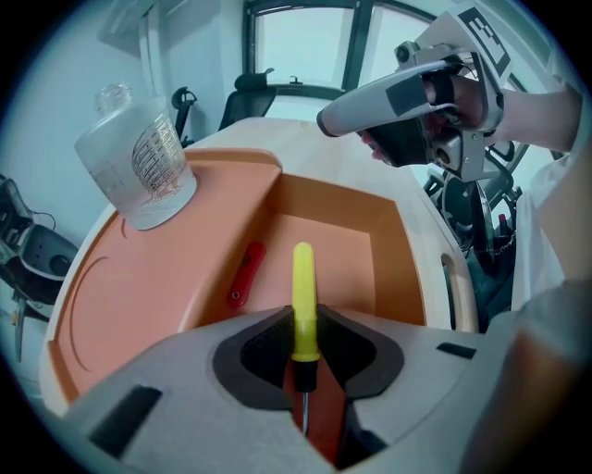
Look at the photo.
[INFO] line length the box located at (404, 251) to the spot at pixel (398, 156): 9 cm
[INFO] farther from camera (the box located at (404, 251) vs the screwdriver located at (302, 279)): the screwdriver
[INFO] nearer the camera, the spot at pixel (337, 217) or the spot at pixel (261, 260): the spot at pixel (261, 260)
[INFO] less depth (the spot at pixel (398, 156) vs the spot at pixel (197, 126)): the spot at pixel (398, 156)
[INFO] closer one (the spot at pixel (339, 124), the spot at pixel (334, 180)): the spot at pixel (339, 124)
